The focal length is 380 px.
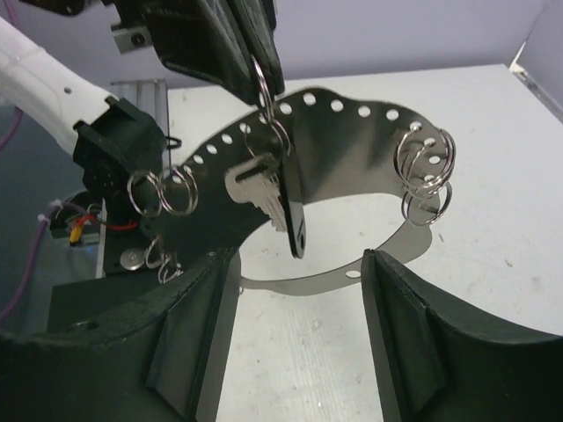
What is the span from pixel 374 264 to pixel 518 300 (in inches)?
16.83

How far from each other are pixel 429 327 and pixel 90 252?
48.1 centimetres

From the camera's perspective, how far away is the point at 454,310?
0.270 feet

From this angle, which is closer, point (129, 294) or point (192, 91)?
point (129, 294)

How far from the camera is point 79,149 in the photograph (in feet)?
1.335

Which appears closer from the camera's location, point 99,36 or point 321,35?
point 99,36

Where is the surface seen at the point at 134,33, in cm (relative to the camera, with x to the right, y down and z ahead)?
(-6.8, -8.2, 17.9)

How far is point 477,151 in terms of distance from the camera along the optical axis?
0.619 m

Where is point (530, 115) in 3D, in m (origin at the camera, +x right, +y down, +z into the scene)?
(0.473, -0.182, 0.690)

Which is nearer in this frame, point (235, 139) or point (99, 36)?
point (235, 139)

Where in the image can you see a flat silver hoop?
(351, 141)

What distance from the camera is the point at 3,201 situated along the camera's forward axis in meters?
0.521

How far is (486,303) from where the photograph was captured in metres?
0.447

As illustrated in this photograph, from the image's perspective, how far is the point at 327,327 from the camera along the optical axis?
16.77 inches

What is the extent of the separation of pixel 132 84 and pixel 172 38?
1.935 feet

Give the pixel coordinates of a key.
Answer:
(296, 220)

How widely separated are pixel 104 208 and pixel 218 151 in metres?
0.397

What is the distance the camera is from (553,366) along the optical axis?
0.041 meters

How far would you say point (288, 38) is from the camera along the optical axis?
0.678m
